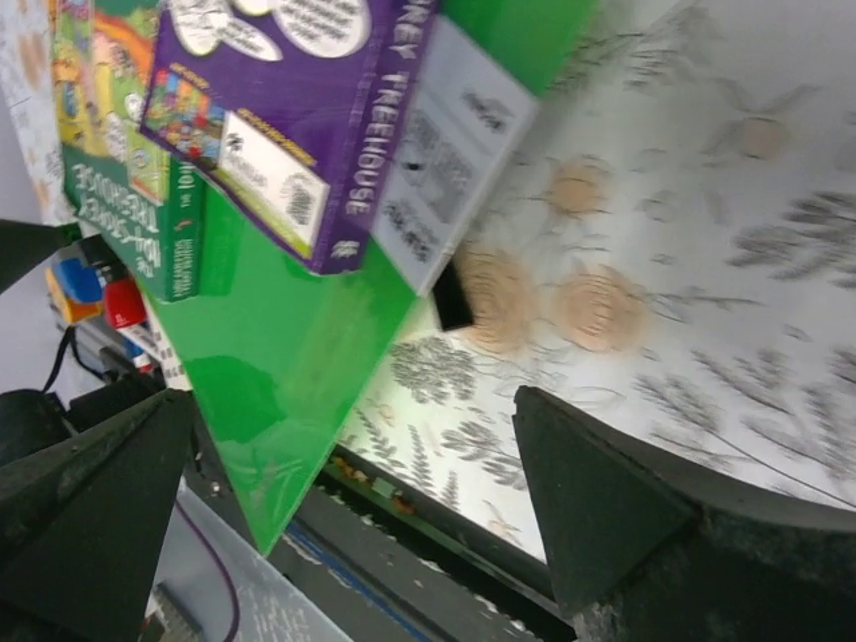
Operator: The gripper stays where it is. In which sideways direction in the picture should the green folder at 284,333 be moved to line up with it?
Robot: Right
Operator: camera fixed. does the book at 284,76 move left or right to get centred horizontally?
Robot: Right
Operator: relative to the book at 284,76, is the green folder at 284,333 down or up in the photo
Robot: Down
